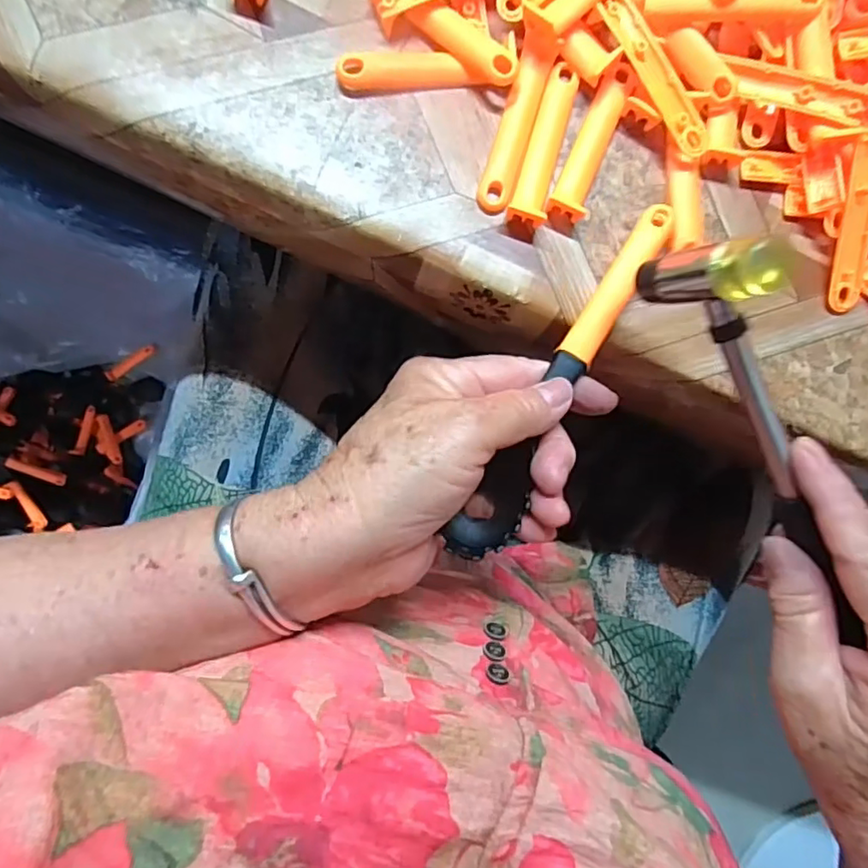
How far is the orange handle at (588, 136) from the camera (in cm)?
25.8
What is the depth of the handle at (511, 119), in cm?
25.6
